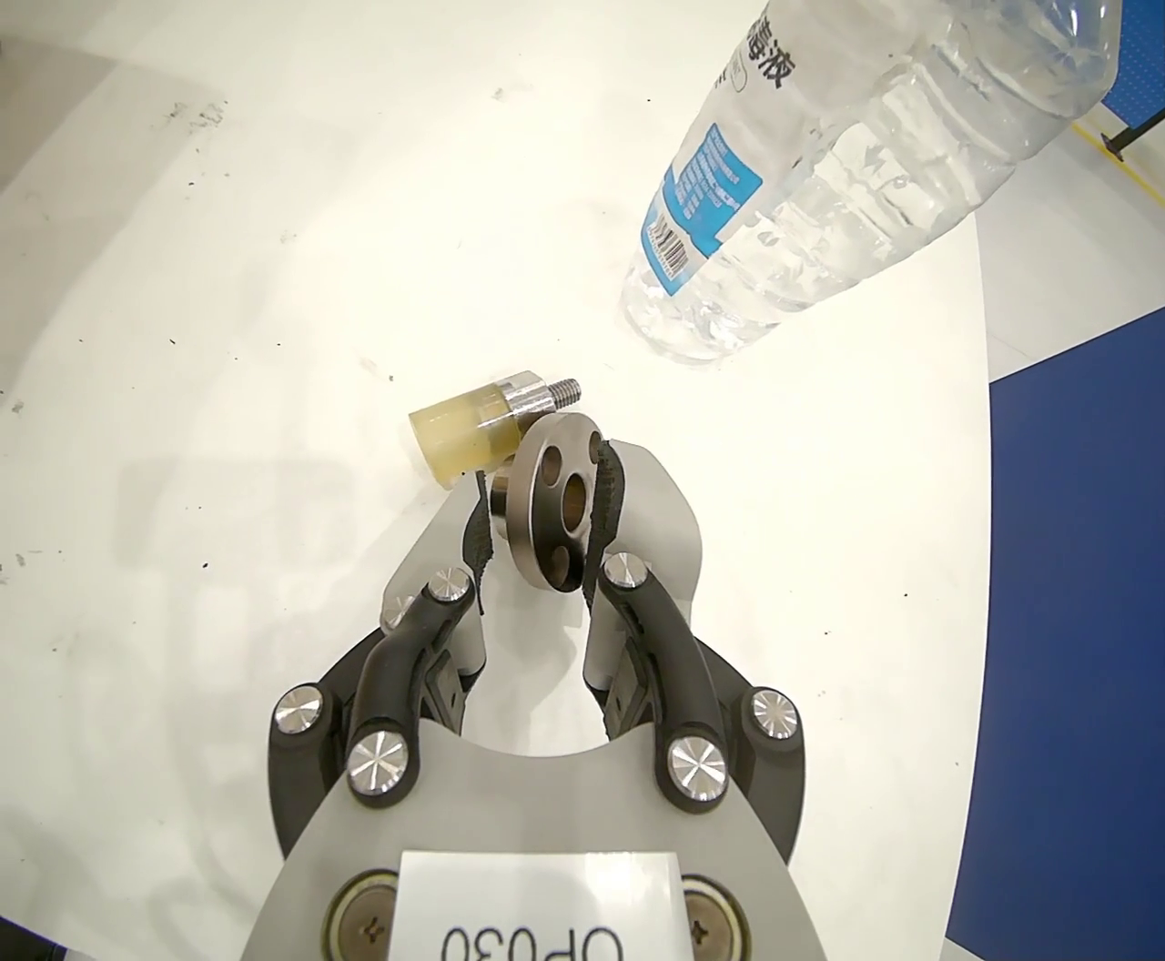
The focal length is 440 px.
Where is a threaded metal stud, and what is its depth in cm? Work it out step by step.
Pixel: (479, 423)
Edge pixels: (422, 453), (580, 393)
Apparent size = sqrt((580 - 422)**2 + (453 - 393)**2) = 169 px
True size ~ 6.0 cm
Distance = focal length * true size / apparent size = 440 * 6.0 / 169 = 15.6 cm
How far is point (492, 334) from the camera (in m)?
0.181
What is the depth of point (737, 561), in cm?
17.8
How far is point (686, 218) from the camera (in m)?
0.138
